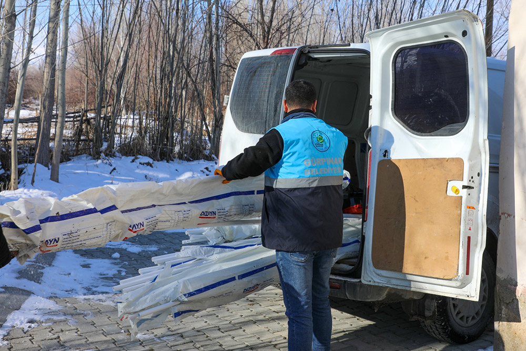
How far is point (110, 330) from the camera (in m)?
3.840
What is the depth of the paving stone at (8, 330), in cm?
360.4
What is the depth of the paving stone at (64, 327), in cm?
380.1
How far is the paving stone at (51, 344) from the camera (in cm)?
347.5
